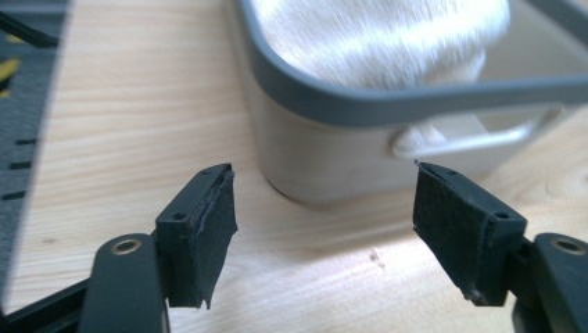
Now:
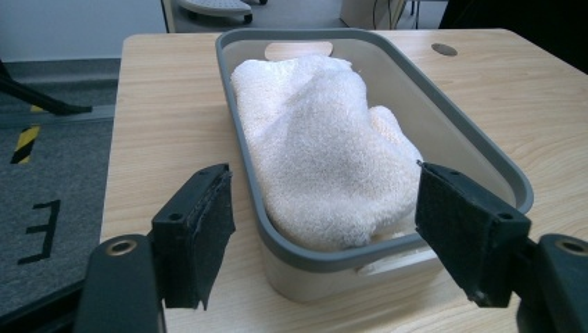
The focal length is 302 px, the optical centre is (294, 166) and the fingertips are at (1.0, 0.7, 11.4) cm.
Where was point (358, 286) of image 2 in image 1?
[382, 188]
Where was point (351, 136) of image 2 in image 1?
out of view
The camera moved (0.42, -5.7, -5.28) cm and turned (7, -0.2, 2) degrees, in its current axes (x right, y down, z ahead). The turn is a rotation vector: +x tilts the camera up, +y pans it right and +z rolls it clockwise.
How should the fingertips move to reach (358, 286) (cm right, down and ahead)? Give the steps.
In image 1: (382, 188)
Lens distortion: small
Corrected for the turn = (382, 188) rotated by (-7, 0.2, -2) degrees = (386, 222)
Shift in y = 222 - 286 = -64 px
Pixels from centre = 222 - 166 = 56 px
Depth = (focal length × move down - pixels from centre × move ahead) / shift = (302 × (-5.7) - 56 × (-5.28)) / (-64) = (-1721.4 - (-295.68)) / (-64) = -1425.72 / (-64) = 22.3 cm
Right of the camera = (x - centre x) × depth / focal length = (358 - 294) × 22.3 / 302 = 4.7 cm
Down from the camera = (y - centre y) × depth / focal length = (286 - 166) × 22.3 / 302 = 8.9 cm
From the fingertips = (right, down, depth) - fingertips = (4.7, 8.9, 22.3) - (1.0, 0.7, 11.4) = (3.7, 8.2, 10.9) cm
Between the fingers? no
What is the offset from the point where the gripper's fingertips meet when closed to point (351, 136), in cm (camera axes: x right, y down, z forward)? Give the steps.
In image 1: out of view, so can't triangulate
Depth ≈ 18.1 cm
Right of the camera = (x - centre x) × depth / focal length = (351 - 294) × 18.1 / 302 = 3.4 cm
Down from the camera = (y - centre y) × depth / focal length = (136 - 166) × 18.1 / 302 = -1.8 cm
From the fingertips = (right, down, depth) - fingertips = (3.4, -1.8, 18.1) - (1.0, 0.7, 11.4) = (2.4, -2.5, 6.7) cm
Between the fingers? no
